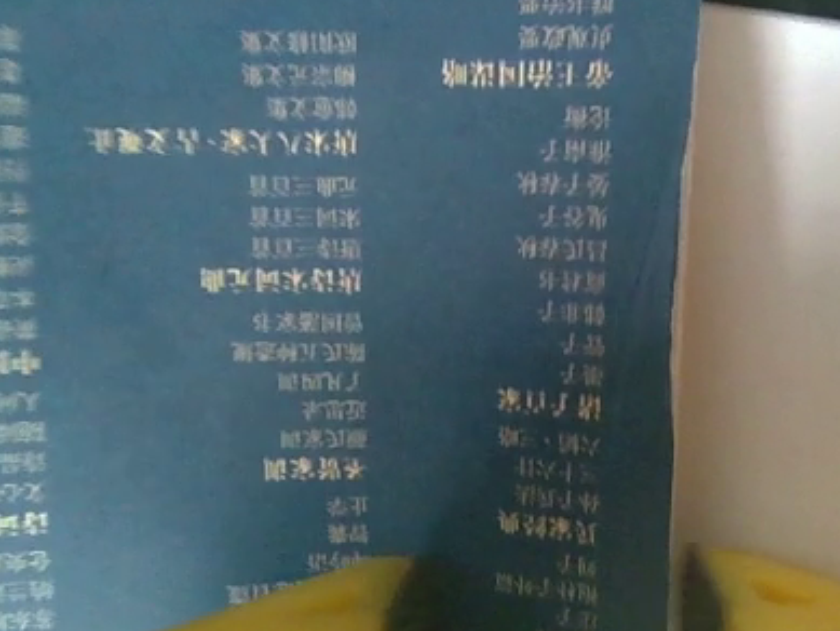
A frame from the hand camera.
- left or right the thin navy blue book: left
